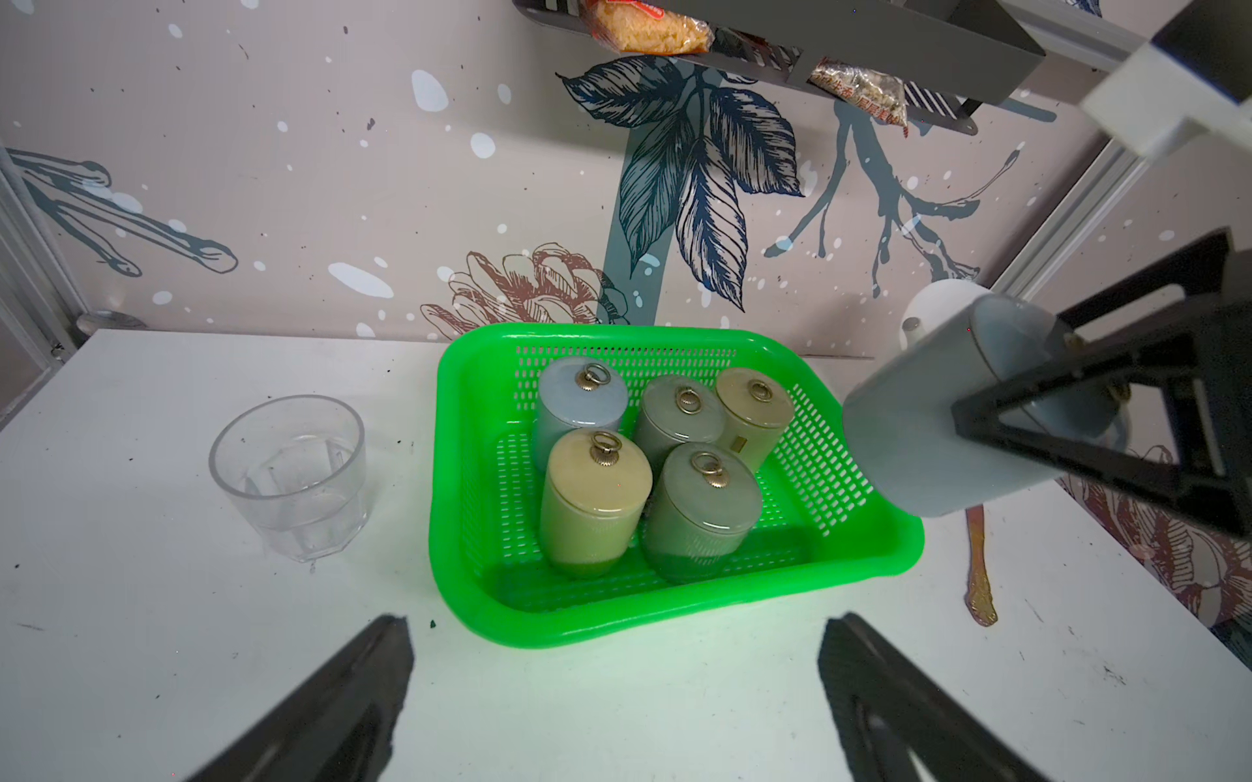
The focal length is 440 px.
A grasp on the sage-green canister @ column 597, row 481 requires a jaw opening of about 6.9 centimeters.
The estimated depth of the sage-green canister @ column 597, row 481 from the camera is 30.4 centimeters.
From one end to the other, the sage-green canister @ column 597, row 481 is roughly 10.9 centimeters.
